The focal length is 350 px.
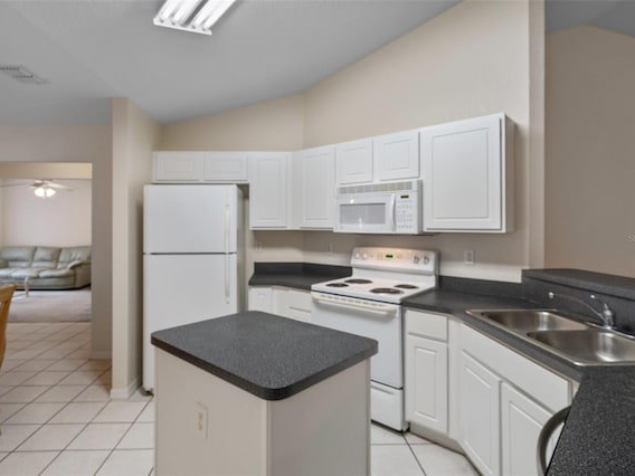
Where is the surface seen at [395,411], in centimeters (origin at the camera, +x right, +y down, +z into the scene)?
(52, 116, 237)

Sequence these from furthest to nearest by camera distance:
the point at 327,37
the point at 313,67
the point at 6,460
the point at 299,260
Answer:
the point at 299,260 → the point at 313,67 → the point at 327,37 → the point at 6,460

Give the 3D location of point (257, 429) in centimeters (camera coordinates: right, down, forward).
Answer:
(-16, 52, 95)

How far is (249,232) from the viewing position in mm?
3818

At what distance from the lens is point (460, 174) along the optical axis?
2.37 metres

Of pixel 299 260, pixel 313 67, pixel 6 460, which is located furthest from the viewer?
pixel 299 260

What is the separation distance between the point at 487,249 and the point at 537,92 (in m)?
1.08

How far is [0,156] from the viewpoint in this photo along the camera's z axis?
3.91 metres

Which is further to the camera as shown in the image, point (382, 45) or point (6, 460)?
point (382, 45)

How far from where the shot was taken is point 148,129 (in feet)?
11.3

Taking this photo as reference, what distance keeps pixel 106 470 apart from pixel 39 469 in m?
0.39

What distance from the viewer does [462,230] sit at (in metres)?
2.39

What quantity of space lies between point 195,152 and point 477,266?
275cm

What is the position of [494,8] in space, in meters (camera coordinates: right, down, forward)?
(1.21, -1.58, 2.45)

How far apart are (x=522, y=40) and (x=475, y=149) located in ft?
2.56

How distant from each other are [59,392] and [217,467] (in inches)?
107

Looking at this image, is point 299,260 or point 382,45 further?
point 299,260

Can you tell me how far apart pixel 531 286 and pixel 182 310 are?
2.62m

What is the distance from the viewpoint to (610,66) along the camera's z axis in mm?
3000

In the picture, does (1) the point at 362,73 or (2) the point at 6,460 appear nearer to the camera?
(2) the point at 6,460

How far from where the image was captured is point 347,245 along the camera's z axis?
3.45 m

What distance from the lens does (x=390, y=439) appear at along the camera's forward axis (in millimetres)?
2348

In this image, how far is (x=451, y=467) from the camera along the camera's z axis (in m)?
2.08
